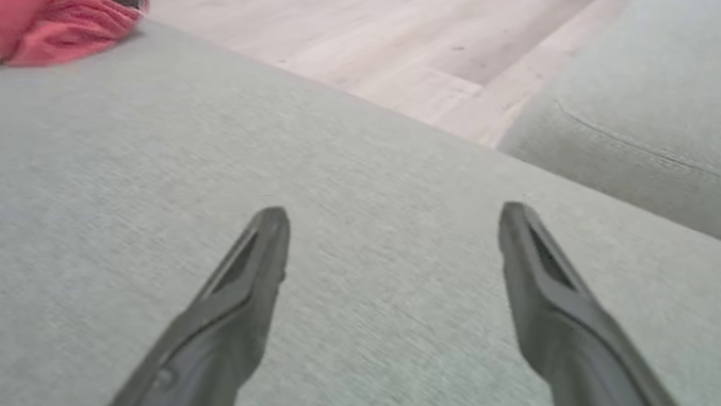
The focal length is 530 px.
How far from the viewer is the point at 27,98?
13.37 inches

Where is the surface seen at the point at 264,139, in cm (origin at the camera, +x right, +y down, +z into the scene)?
(-5.6, -3.7, 30.8)

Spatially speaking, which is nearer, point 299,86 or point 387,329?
point 387,329

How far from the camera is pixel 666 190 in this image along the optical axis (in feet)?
1.275

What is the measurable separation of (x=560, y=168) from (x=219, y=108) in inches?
10.92

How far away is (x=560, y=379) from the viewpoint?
2.99 inches

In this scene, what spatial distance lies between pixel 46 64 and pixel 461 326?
13.96 inches

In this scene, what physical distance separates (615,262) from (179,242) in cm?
19.6

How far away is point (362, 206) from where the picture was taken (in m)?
0.259

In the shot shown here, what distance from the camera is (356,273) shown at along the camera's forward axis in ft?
0.728

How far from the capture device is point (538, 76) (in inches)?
47.52

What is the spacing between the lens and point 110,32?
1.373ft

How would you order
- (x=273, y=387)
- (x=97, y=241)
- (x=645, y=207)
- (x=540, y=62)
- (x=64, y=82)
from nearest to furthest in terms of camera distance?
(x=273, y=387)
(x=97, y=241)
(x=64, y=82)
(x=645, y=207)
(x=540, y=62)

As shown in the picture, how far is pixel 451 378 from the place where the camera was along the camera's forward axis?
183 mm

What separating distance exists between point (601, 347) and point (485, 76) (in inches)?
47.54

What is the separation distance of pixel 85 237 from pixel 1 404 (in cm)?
7.9

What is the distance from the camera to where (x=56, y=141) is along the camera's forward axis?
298 mm

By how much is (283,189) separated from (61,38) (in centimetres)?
24.8

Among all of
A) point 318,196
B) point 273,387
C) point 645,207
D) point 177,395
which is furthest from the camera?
point 645,207

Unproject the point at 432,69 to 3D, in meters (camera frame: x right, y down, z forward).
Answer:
(0.172, -0.316, 1.228)

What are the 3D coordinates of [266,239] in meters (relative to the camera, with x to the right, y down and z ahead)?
(-0.017, 0.007, 0.099)

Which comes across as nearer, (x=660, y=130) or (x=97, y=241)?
(x=97, y=241)

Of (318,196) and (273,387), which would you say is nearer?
(273,387)
